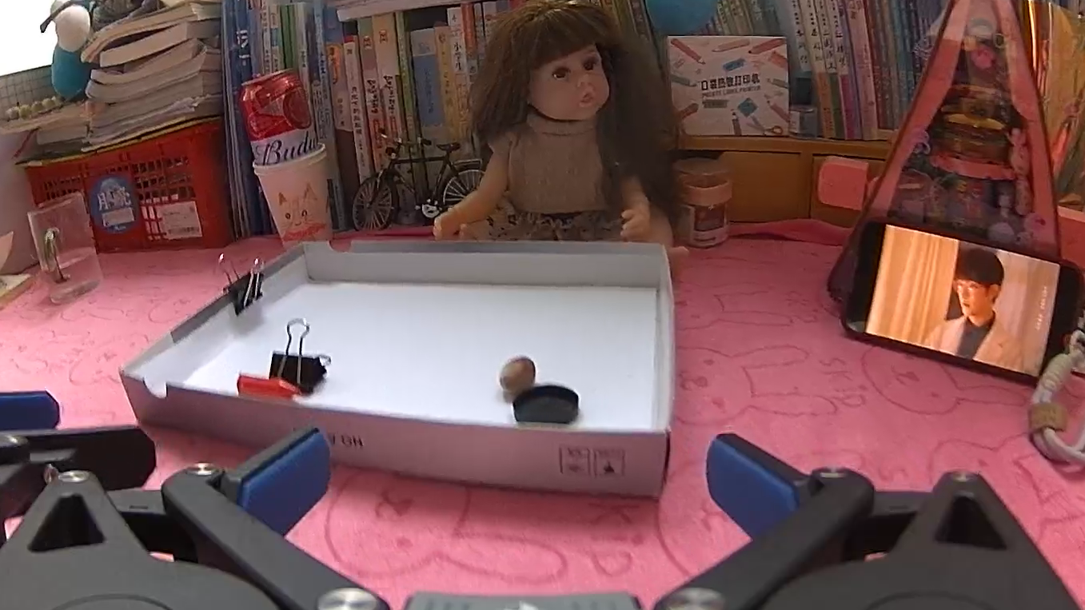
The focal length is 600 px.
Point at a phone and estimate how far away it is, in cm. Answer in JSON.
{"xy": [972, 303], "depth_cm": 29.7}
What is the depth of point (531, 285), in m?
0.45
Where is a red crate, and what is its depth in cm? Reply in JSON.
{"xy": [160, 191], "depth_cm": 62.0}
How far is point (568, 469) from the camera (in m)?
0.24
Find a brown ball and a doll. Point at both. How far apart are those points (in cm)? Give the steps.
Brown ball: at (520, 372), depth ≈ 31.8 cm
Doll: at (572, 112), depth ≈ 46.6 cm
Offset across the image ≈ 19.3 cm
Depth offset = 46.6 − 31.8 = 14.8 cm
Total distance = √(offset across the image² + depth offset²) = √(19.3² + 14.8²) = 24.3 cm
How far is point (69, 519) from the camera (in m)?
0.06
